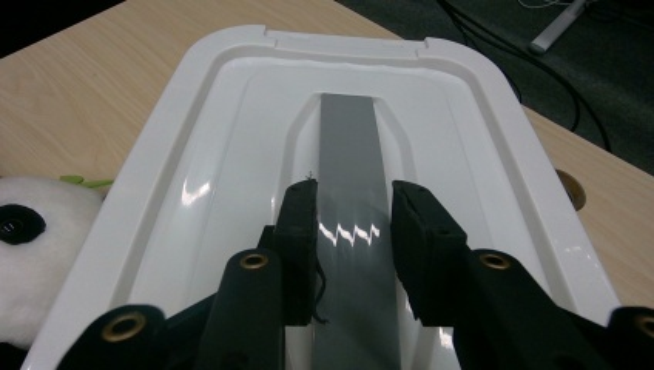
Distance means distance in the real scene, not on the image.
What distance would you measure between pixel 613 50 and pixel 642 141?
1.729ft

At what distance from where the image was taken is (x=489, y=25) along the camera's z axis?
1511 mm

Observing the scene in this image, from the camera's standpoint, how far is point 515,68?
1.379 meters

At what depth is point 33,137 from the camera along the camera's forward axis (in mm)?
320

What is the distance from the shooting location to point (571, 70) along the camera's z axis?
140.3 cm

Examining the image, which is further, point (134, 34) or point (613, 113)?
point (613, 113)

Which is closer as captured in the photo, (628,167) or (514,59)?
(628,167)

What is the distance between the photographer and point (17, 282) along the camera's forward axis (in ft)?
0.558

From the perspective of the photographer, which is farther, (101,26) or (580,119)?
(580,119)

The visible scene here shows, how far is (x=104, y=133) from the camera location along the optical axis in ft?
1.074

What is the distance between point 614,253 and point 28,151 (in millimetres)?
553

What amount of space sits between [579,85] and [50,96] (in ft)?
5.577

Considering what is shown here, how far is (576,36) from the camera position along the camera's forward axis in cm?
152.3

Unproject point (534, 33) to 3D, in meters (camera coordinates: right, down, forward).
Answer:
(0.950, -0.696, 1.510)

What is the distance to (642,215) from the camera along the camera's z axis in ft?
1.074

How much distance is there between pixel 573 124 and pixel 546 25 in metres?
0.598

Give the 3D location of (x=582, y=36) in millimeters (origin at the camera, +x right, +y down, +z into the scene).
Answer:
(1180, -690, 1527)
